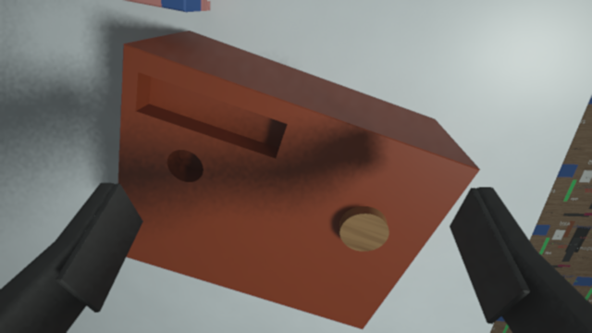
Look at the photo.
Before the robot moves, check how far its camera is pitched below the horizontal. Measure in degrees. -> 61 degrees
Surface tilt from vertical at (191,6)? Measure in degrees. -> 0 degrees
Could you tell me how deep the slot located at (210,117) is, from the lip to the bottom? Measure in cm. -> 1 cm
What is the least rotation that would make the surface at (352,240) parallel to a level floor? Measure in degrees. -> 0 degrees
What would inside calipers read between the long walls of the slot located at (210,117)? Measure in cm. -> 2 cm
